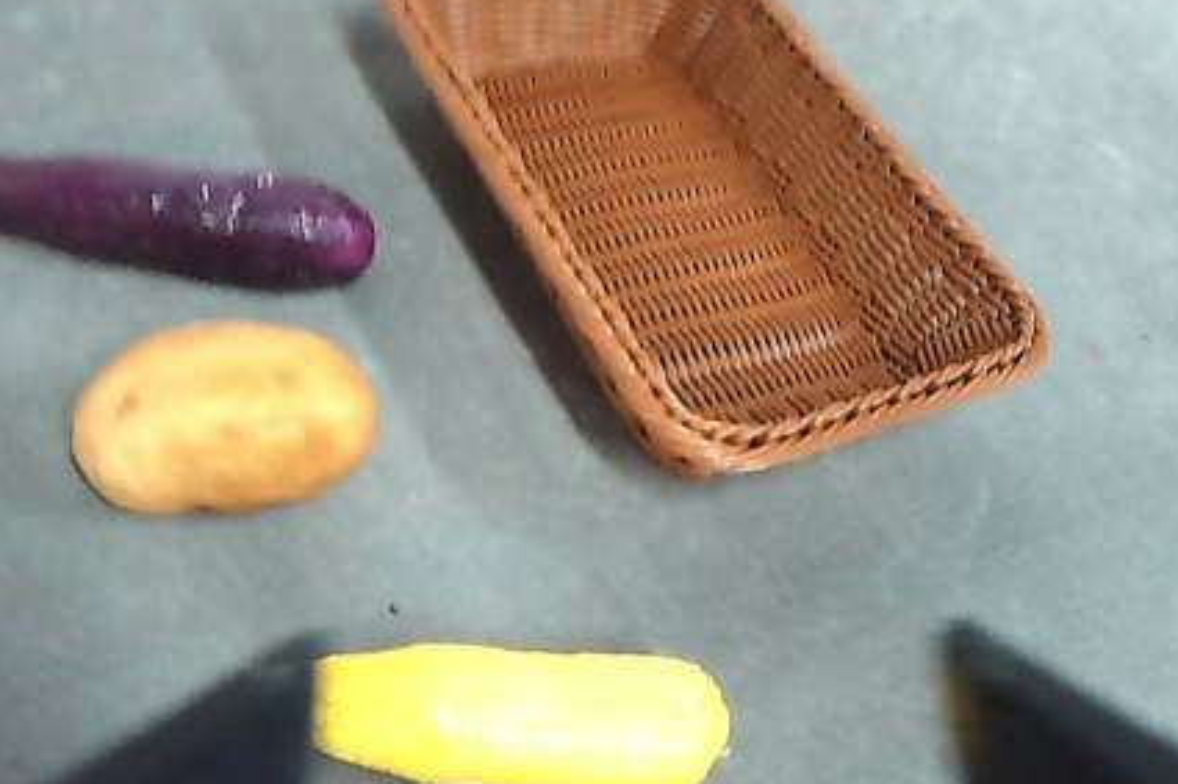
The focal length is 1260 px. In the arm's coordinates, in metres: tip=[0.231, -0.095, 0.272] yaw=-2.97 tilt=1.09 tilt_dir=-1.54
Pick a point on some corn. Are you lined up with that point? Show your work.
Corn: at (525, 721)
Going straight down, the gripper lands: below the image
Offset right in the image ≈ 0.026 m
Offset up in the image ≈ 0.106 m
Image right, in the arm's axes = (cos(yaw), sin(yaw)) = (cos(-2.97), sin(-2.97)) = (-0.985, -0.171)
Image up, in the arm's axes = (-sin(yaw), cos(yaw)) = (0.171, -0.985)
Move = offset right × image right + offset up × image up = 0.026 × (-0.985, -0.171) + 0.106 × (0.171, -0.985) = (-0.007, -0.109) m
Goal = tip + move = (0.231, -0.095) + (-0.007, -0.109) = (0.224, -0.204) m
Length of the move = √((-0.007)² + (-0.109)²) = 0.109 m
Lined up (within 0.02 m)? 0.109 ≥ 0.02, so no
